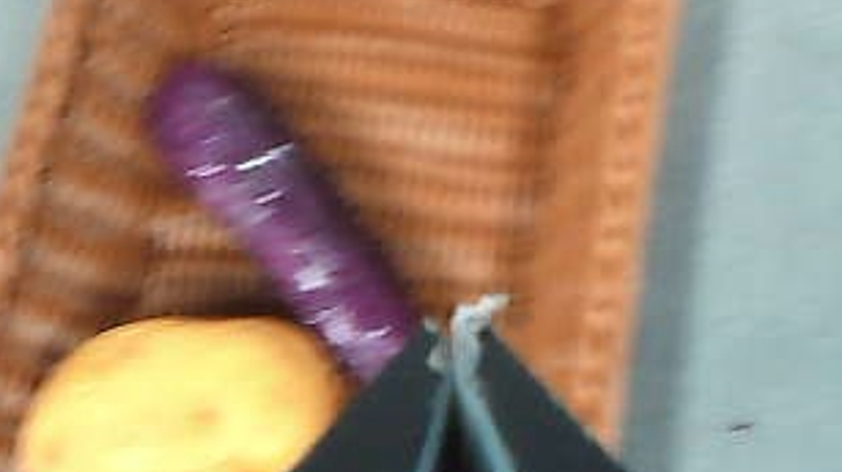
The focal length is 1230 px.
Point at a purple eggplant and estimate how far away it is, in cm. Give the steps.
Pixel: (218, 133)
Opposite edges: (246, 245), (326, 178)
Size in pixels = √((326 - 246)² + (245 - 178)²) = 104 px
Real size ≈ 3.2 cm
Distance from the camera = focal length · real size / size in pixels = 1230 · 3.2 / 104 = 37.8 cm
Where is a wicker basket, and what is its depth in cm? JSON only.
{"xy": [451, 1], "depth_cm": 45.3}
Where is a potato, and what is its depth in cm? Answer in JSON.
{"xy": [163, 421], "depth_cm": 34.4}
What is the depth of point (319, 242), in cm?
37.9
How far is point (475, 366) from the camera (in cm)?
11.7
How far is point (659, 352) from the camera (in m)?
0.411
